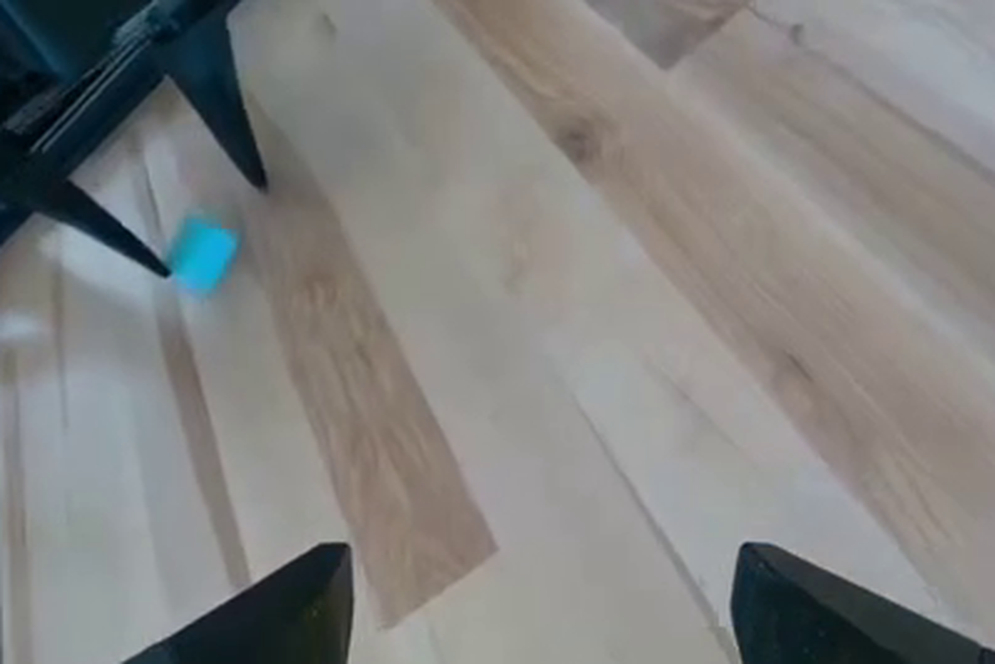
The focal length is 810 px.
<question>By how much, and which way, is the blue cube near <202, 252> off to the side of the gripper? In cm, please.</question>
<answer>left 13.8 centimetres</answer>
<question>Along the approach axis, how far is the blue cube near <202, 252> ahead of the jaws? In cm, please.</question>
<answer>around 29.4 centimetres</answer>
